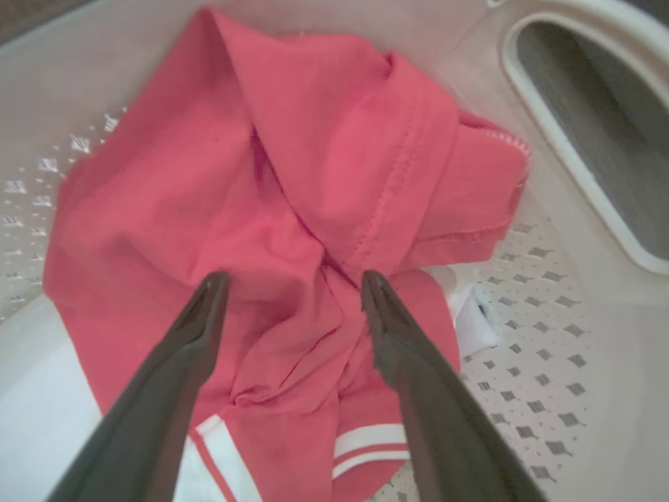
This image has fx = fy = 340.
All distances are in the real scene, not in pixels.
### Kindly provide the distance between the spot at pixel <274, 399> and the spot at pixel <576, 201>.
14.5 cm

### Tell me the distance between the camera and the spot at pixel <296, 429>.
15.4 cm

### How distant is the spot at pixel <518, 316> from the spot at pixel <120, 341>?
19.1 cm

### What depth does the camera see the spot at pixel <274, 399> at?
14.2 cm

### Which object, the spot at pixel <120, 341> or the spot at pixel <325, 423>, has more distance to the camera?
the spot at pixel <325, 423>

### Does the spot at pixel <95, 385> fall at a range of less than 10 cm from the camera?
no

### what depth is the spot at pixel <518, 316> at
18.6 cm

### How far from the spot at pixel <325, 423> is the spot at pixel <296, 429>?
1.5 cm

